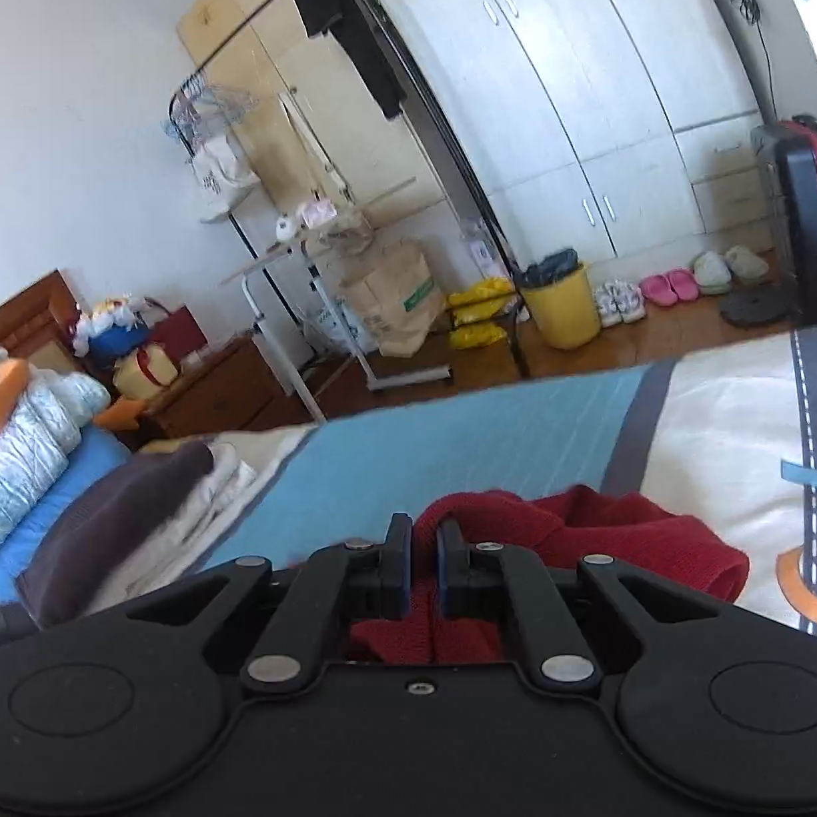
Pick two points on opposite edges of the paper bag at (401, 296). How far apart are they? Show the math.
Physical size ≈ 29.8 cm
Edge pixels: (363, 322), (432, 276)
Size in pixels = √((432 - 363)² + (322 - 276)²) = 83 px
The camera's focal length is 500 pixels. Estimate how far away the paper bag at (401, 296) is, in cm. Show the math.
Distance from the camera = focal length · physical size / size in pixels = 500 · 29.8 / 83 = 179.5 cm
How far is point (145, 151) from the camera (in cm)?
157.0
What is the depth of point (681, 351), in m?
1.242
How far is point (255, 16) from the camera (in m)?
1.509
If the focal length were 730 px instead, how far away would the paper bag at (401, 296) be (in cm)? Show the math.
Distance from the camera = focal length · physical size / size in pixels = 730 · 29.8 / 83 = 262.1 cm
